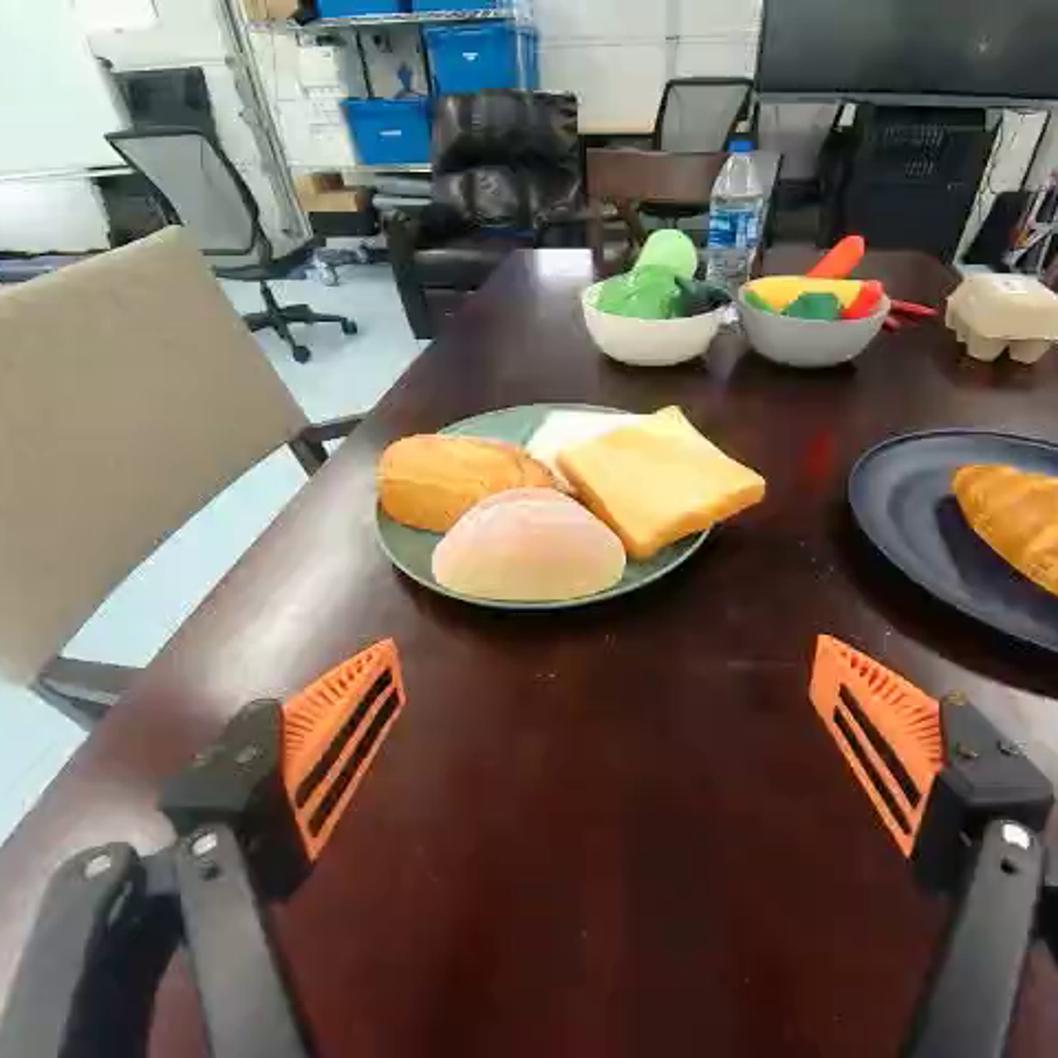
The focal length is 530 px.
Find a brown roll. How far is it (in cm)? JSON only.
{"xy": [459, 474], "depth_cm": 34.8}
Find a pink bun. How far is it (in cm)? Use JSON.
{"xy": [527, 545], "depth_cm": 28.9}
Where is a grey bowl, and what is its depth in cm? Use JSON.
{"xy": [807, 342], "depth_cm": 56.1}
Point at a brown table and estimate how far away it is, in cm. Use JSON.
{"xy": [609, 860], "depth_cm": 22.1}
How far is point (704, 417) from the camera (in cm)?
51.8
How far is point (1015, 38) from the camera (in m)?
2.21
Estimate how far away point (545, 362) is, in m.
0.62
